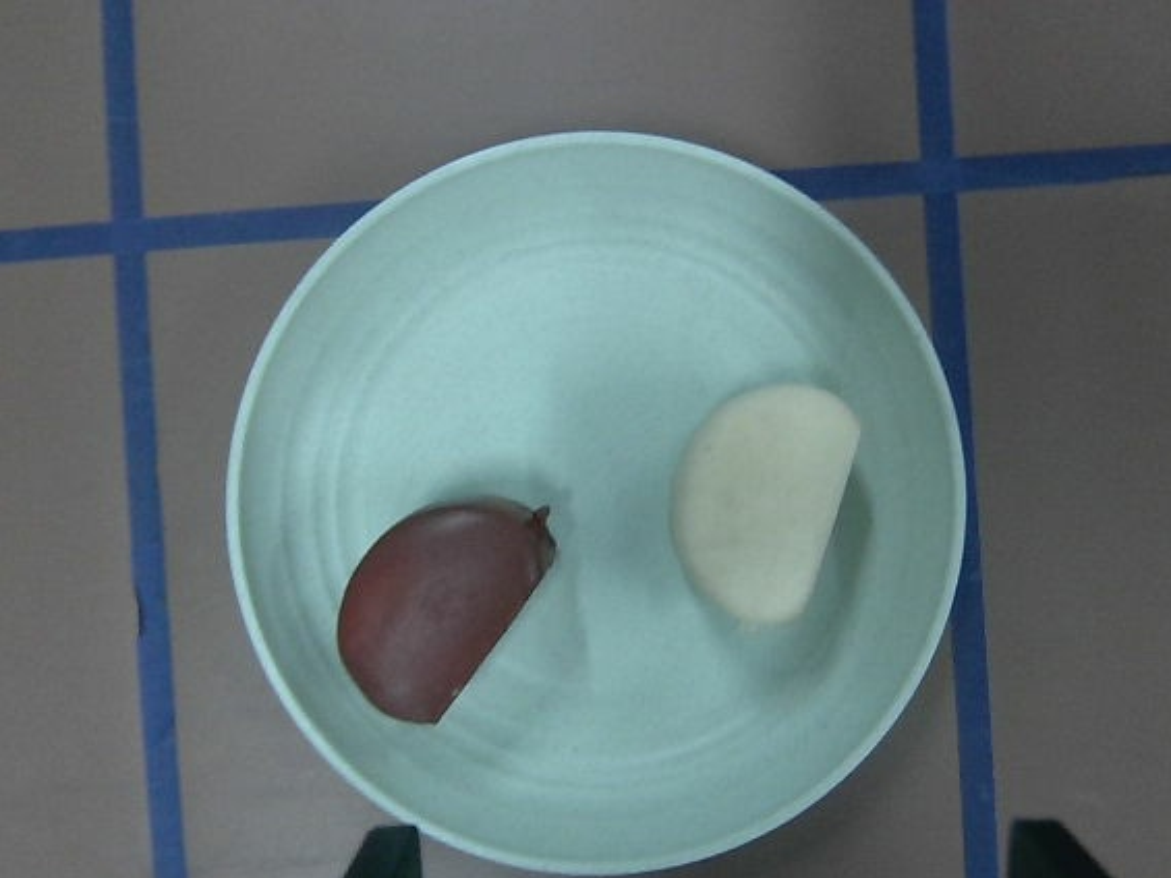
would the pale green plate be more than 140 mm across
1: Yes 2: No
1
